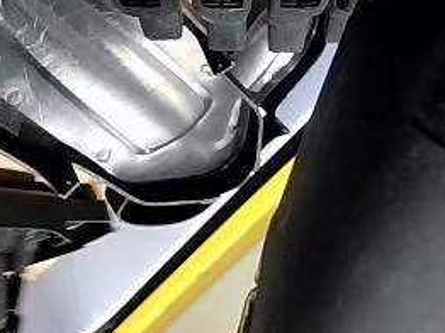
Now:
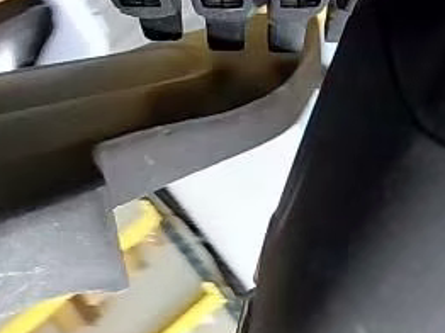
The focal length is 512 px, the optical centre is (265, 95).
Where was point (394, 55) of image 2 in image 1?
on the gripper
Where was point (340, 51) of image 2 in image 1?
on the gripper
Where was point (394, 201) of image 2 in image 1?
on the gripper
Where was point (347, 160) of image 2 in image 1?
on the gripper
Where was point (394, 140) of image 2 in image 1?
on the gripper
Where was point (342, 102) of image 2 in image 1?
on the gripper
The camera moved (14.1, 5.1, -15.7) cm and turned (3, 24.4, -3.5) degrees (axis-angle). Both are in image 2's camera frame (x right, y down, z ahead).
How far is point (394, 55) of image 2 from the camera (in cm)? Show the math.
In image 1: it moves with the camera, so can't triangulate
Estimated depth ≈ 6.1 cm
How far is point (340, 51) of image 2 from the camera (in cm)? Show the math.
In image 1: it moves with the camera, so can't triangulate
Estimated depth ≈ 7.0 cm
